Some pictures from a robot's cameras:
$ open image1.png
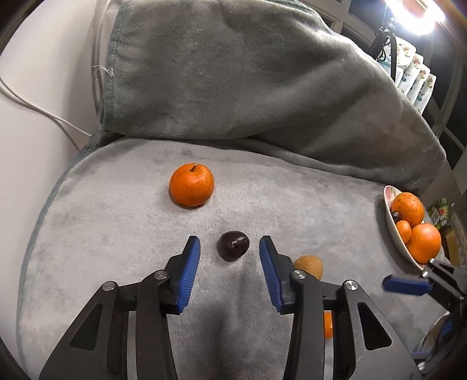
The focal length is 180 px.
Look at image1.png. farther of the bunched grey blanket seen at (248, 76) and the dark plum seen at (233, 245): bunched grey blanket
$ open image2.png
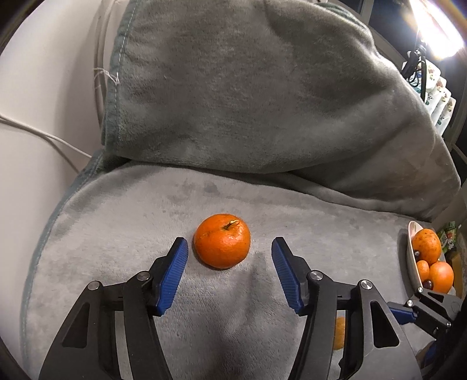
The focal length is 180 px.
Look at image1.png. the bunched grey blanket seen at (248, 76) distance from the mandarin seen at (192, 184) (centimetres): 13.4
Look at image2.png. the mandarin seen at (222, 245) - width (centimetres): 4.1
